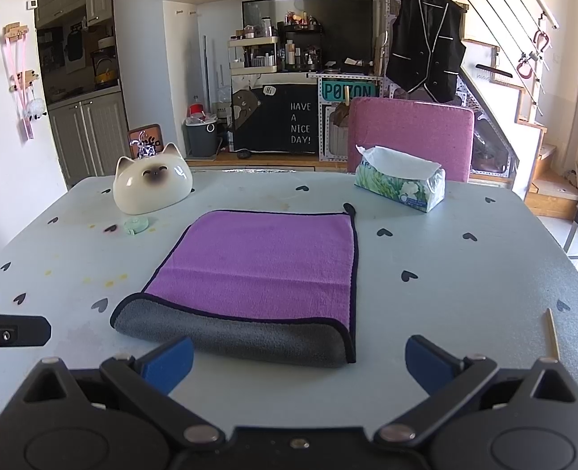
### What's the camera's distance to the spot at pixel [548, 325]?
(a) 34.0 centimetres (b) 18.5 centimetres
(a) 34.0 centimetres

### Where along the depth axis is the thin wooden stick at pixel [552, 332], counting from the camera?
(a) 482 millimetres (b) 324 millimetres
(b) 324 millimetres

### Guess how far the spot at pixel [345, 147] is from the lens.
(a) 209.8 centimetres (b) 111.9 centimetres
(a) 209.8 centimetres

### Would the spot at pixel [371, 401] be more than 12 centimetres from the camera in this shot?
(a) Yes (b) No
(a) Yes

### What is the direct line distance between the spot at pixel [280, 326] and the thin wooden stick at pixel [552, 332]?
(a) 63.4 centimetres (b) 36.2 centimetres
(b) 36.2 centimetres

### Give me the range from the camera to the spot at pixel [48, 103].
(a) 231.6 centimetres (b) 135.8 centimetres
(a) 231.6 centimetres

